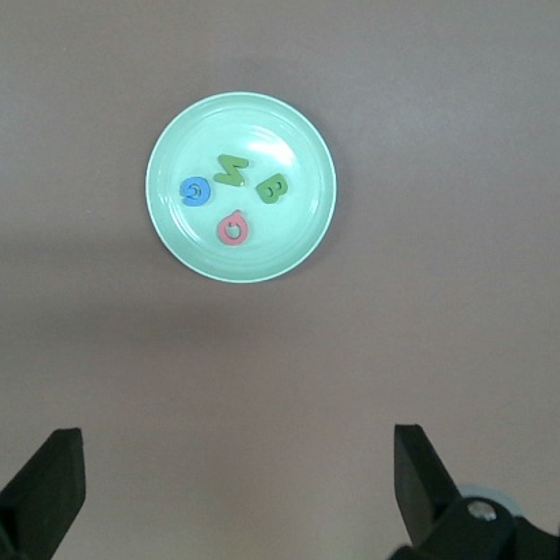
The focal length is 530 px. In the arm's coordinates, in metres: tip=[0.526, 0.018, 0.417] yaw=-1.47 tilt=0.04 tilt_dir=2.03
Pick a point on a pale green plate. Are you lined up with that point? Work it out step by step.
Pale green plate: at (241, 180)
Where the gripper would land: (275, 248)
Offset right in the picture: about -0.037 m
Offset up in the picture: about 0.075 m
Picture right, in the arm's axes = (cos(yaw), sin(yaw)) = (cos(-1.47), sin(-1.47)) = (0.101, -0.995)
Picture up, in the arm's axes = (-sin(yaw), cos(yaw)) = (0.995, 0.101)
Move = offset right * picture right + offset up * picture up = -0.037 * (0.101, -0.995) + 0.075 * (0.995, 0.101) = (0.071, 0.044) m
New position = tip + move = (0.526, 0.018) + (0.071, 0.044) = (0.597, 0.062) m
Length of the move = sqrt(0.071^2 + 0.044^2) = 0.084 m
Lined up (within 0.02 m)? 0.084 >= 0.02, so no
